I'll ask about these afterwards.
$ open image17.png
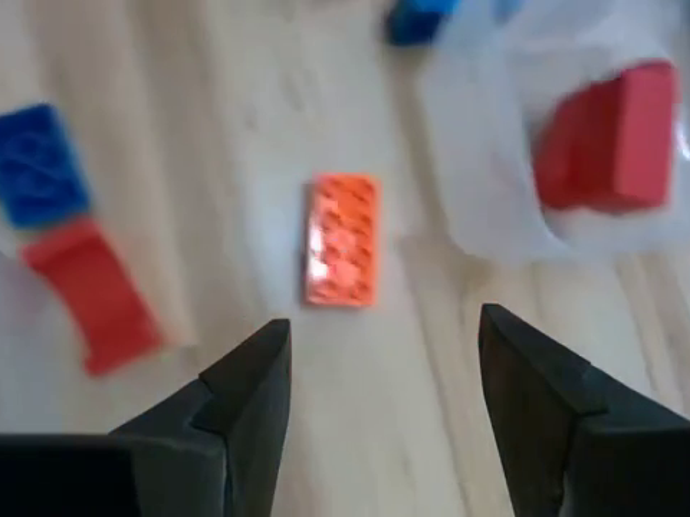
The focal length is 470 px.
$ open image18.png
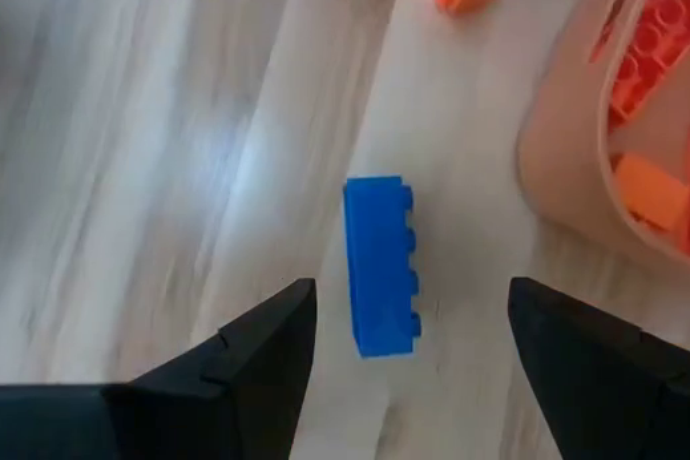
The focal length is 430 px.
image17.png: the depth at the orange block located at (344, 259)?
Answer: 22.3 cm
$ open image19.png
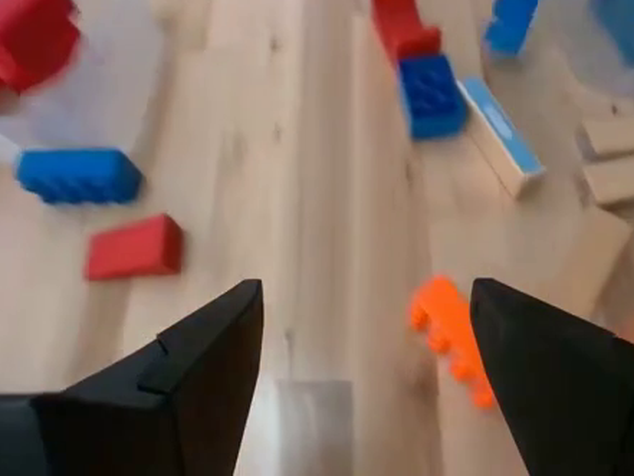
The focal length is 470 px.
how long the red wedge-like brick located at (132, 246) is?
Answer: 5.9 cm
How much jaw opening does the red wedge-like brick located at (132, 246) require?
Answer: 3.2 cm
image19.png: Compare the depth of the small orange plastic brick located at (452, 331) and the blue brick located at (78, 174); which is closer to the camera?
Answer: the small orange plastic brick
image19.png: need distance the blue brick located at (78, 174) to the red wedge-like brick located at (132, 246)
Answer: 5.6 cm
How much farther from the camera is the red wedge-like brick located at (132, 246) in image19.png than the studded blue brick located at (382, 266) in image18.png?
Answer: 11.1 cm
